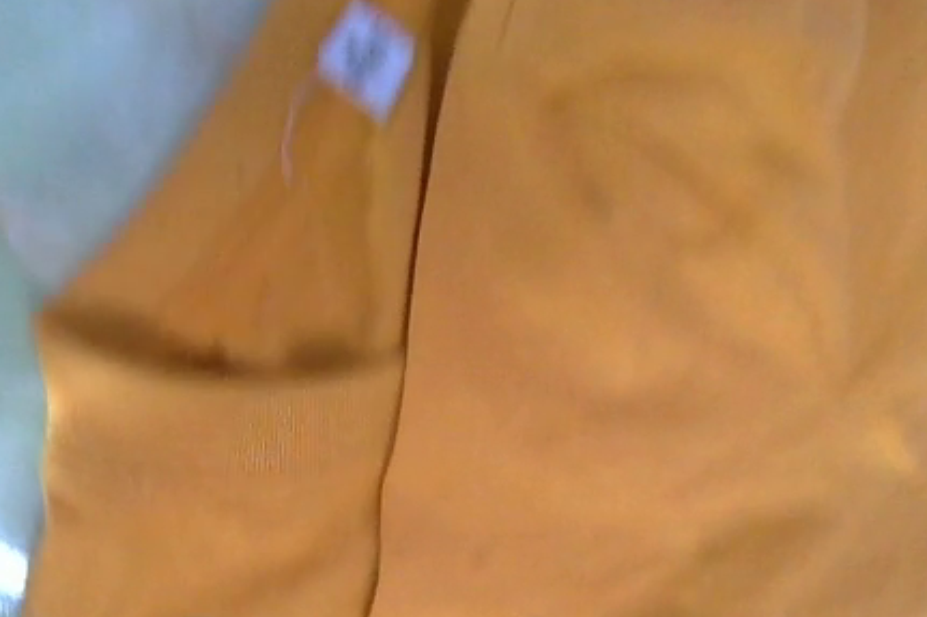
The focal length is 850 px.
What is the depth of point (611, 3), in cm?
17.8
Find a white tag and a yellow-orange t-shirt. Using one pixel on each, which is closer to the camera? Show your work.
White tag: at (364, 59), depth ~ 16.4 cm
Yellow-orange t-shirt: at (654, 325), depth ~ 19.9 cm
Depths: 16.4 < 19.9
Answer: white tag
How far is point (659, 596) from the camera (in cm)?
21.7
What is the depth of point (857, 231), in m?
0.21
